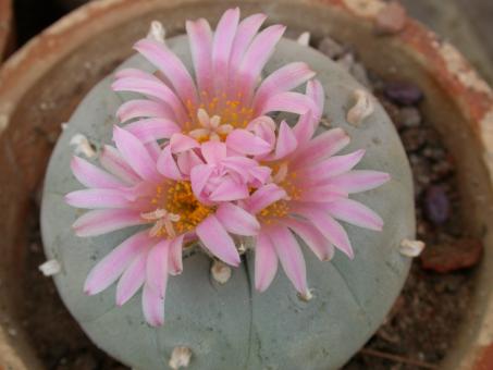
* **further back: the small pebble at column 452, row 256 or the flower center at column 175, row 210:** the small pebble
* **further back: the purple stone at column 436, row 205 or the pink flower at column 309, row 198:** the purple stone
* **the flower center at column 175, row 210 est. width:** 1.1 cm
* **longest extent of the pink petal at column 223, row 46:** 1.6 cm
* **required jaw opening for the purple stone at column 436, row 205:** 0.7 cm
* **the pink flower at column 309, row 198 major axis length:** 3.9 cm
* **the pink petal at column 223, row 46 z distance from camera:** 18.9 cm
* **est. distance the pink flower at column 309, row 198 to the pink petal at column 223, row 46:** 3.5 cm
